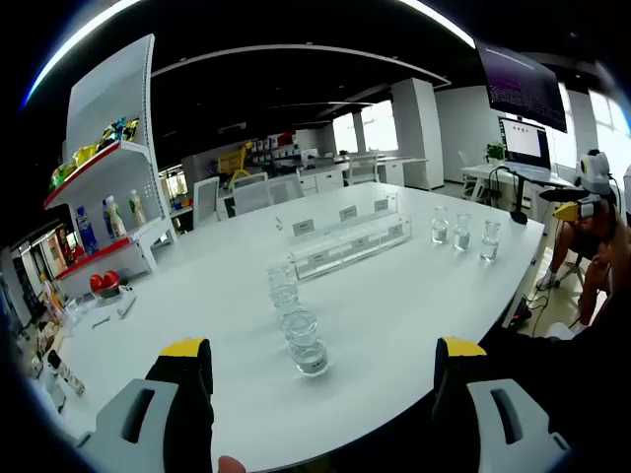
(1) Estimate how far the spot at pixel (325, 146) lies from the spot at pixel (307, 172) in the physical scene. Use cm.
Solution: 341.8 centimetres.
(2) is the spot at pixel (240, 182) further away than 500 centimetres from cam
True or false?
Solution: False.
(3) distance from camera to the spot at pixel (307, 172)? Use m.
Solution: 2.846 metres.
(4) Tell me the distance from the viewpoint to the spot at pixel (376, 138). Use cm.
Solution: 517.5 centimetres.
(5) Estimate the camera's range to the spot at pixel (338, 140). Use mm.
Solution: 5582 millimetres.
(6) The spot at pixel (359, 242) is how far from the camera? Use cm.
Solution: 49.5 centimetres.
